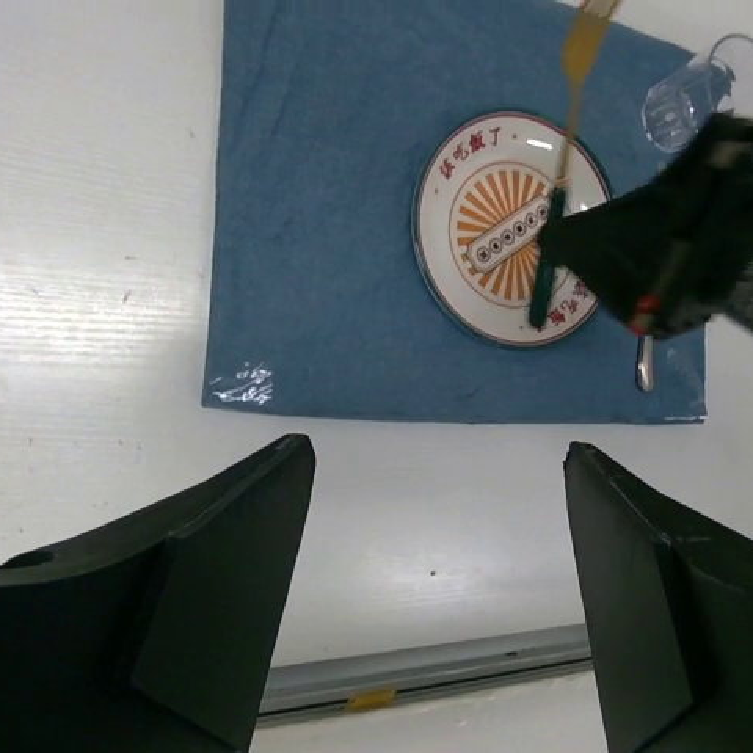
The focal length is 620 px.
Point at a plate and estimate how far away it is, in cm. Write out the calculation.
Position in the image: (485, 184)
Edges: (474, 120), (520, 346)
Apparent size = √((520 - 474)² + (346 - 120)²) = 231 px
True size ≈ 18.7 cm
Depth = focal length × true size / apparent size = 620 × 18.7 / 231 = 50.2 cm
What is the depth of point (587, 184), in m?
0.547
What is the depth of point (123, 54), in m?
0.403
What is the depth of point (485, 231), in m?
0.516
